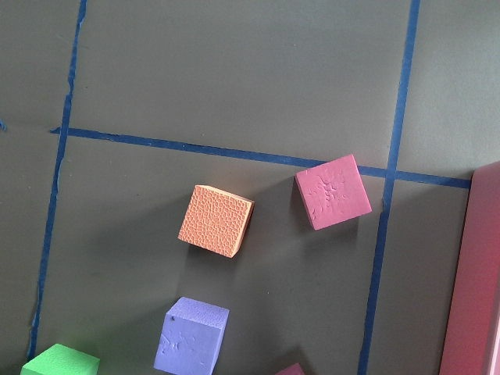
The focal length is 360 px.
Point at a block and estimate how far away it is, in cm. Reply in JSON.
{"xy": [330, 187], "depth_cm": 36.2}
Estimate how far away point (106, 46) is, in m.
0.448
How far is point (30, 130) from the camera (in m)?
0.456
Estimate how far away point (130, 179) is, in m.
0.442
